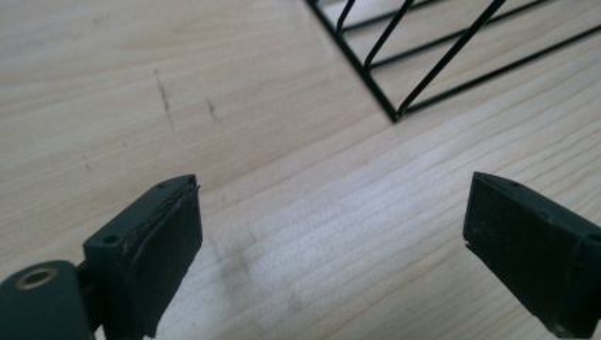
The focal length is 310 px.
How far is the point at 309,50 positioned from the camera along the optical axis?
0.584ft

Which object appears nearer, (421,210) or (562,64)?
(421,210)

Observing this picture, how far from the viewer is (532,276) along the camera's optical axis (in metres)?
0.072

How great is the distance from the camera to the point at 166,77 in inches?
6.70

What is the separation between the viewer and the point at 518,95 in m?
0.164

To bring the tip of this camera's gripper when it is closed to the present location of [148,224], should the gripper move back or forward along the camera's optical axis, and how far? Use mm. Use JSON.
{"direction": "back", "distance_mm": 45}

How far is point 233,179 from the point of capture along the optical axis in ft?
0.479

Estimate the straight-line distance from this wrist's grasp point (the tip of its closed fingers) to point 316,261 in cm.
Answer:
3.6

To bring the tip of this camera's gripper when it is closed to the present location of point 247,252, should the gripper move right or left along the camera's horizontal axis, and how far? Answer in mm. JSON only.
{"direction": "left", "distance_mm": 33}

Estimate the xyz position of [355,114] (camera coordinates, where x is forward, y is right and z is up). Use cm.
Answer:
(16.0, 2.8, 2.9)

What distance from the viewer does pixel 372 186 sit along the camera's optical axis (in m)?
0.144

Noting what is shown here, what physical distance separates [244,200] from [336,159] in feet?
0.158

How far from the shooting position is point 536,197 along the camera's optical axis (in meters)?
0.075

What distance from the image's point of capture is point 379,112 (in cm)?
16.1

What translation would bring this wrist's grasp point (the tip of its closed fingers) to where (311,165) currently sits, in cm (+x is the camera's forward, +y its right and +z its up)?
(3.5, -0.5, 1.0)

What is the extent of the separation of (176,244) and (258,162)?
7.5 cm

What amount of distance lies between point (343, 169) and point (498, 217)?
0.074 meters

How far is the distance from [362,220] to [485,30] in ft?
0.465

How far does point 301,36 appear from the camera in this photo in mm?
182

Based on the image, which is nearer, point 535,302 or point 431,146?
point 535,302

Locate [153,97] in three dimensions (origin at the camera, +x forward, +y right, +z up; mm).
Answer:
(165, -79, 39)

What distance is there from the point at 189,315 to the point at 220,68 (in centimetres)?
12.6

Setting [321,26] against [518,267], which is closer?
[518,267]

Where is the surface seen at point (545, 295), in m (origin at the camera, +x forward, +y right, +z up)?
(0.069, 0.055, -0.028)

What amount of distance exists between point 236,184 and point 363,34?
11.6cm

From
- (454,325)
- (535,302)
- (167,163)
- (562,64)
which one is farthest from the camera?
(562,64)

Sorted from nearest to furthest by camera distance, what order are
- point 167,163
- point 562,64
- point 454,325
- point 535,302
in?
1. point 535,302
2. point 454,325
3. point 167,163
4. point 562,64
